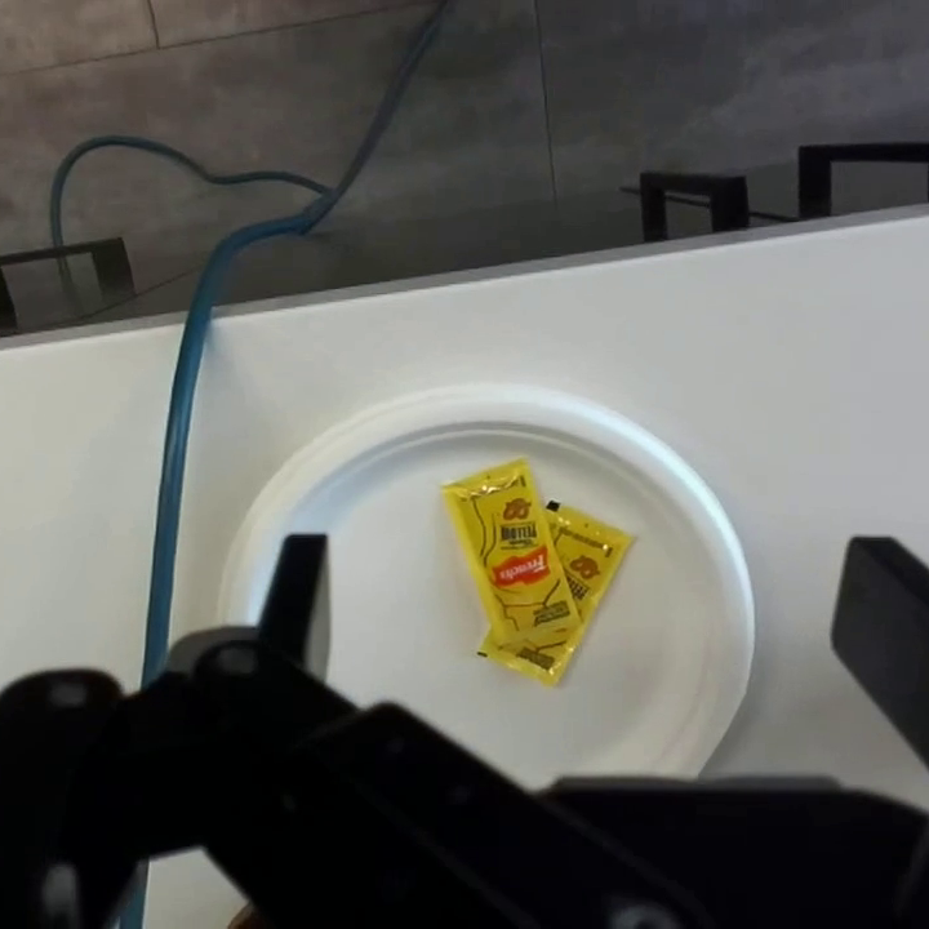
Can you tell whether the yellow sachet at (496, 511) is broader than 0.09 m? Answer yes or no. No
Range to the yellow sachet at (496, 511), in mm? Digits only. 398
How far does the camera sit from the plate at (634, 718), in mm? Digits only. 428
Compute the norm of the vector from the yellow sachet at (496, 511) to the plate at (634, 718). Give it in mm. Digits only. 119
